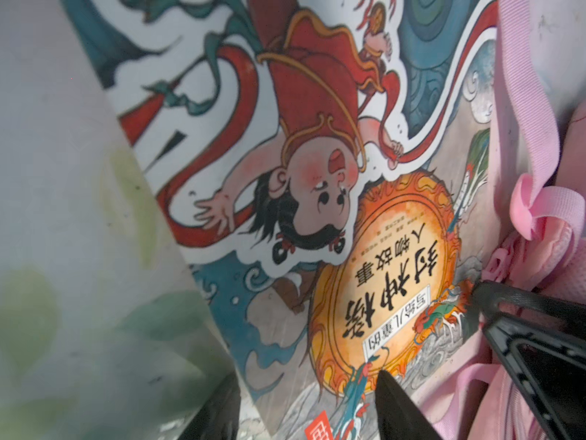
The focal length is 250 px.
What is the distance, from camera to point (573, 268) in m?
0.14

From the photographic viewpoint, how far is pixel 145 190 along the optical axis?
6.9 cm

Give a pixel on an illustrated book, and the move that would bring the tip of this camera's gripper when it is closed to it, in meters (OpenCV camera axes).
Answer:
(305, 191), offset (0.001, -0.067, 0.001)

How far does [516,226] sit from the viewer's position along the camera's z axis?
160 millimetres

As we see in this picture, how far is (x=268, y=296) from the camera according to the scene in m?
0.09

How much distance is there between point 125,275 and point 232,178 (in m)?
0.04

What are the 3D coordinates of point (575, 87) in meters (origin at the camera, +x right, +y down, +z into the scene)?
(0.241, -0.105, 0.207)

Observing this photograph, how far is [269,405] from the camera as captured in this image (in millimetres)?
99

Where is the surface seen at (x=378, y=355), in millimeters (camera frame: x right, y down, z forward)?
(48, 71, 131)

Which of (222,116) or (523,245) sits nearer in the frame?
(222,116)

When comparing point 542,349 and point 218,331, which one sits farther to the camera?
point 542,349

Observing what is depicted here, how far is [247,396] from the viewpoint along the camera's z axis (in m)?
0.09

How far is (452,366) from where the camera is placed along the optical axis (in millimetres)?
185

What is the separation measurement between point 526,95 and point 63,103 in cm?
20.4

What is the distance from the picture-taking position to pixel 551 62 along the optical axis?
0.18m

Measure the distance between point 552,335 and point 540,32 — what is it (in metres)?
0.17

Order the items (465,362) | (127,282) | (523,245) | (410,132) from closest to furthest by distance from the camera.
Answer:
(127,282)
(410,132)
(523,245)
(465,362)

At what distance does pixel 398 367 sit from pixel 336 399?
5.1 cm
